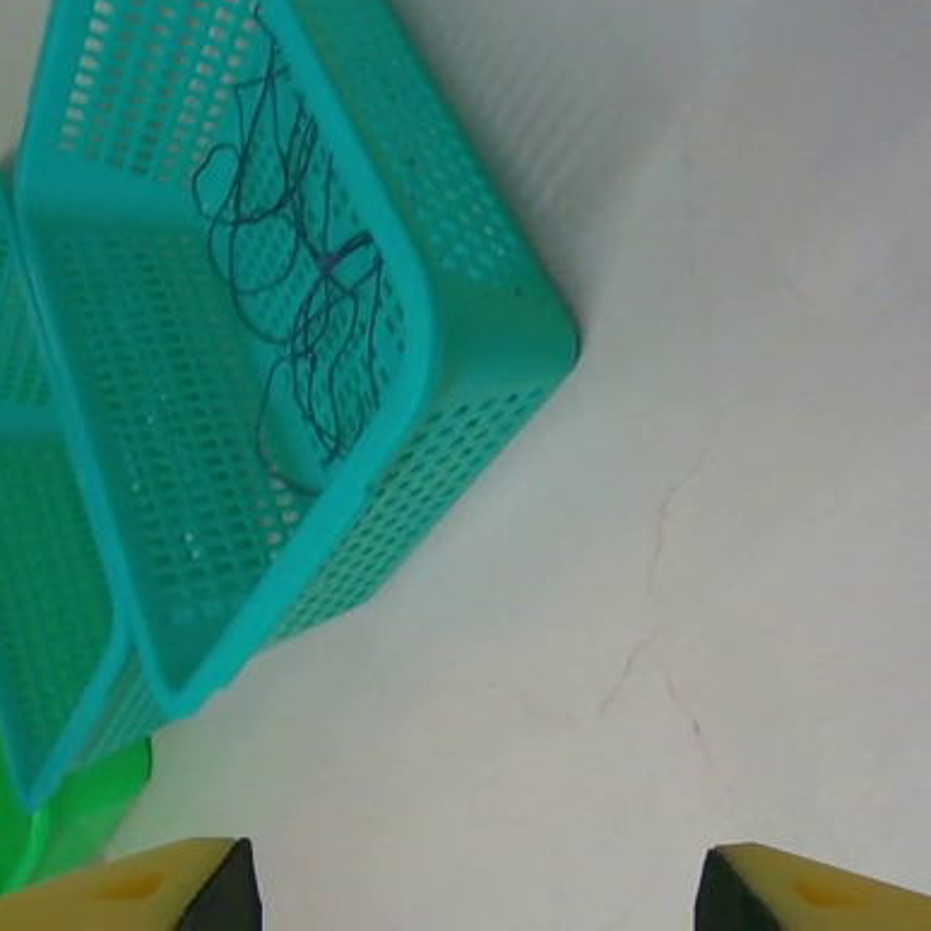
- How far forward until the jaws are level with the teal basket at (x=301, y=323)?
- 0.426 m
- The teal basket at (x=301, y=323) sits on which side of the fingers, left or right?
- left
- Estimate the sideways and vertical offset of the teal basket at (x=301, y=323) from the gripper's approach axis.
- left by 0.091 m, down by 0.046 m
